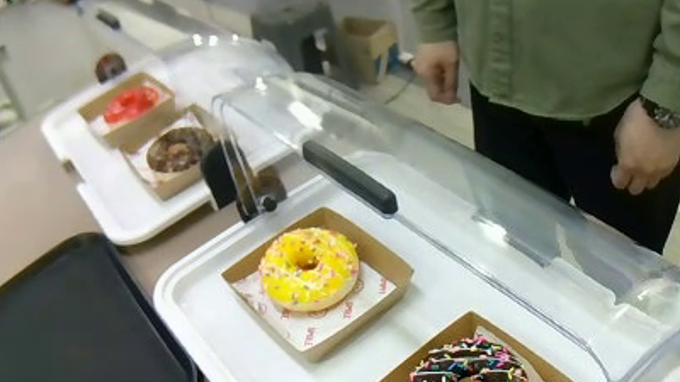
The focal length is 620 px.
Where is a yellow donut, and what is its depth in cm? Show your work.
Position in the image: (308, 269)
Edges: (262, 283), (356, 256)
Apparent size = √((356 - 262)² + (283 - 256)²) = 98 px
Physical size ≈ 9.2 cm
Distance = focal length × physical size / apparent size = 620 × 9.2 / 98 = 58.2 cm
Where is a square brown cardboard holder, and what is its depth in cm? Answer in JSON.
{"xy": [376, 255], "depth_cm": 58.6}
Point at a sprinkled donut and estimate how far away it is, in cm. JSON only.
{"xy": [478, 365], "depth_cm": 46.4}
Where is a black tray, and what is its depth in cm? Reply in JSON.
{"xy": [67, 376], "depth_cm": 55.3}
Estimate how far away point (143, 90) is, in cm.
86.0
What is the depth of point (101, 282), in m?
0.639
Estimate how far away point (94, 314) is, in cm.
60.5
